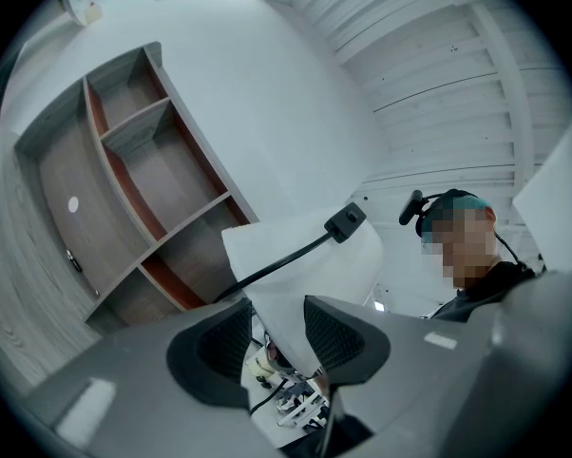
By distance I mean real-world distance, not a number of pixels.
Pixel x=288, y=132 and pixel x=381, y=225 sit about 201.2 centimetres from each other.
The 3D distance between pixel x=390, y=288 and pixel x=221, y=186 comes to 351.0 centimetres.
The additional distance from the camera to pixel x=288, y=132, beyond pixel x=381, y=313, is 48.4 centimetres.
The estimated distance from pixel x=164, y=138 to pixel x=200, y=145 is 20.5 centimetres.
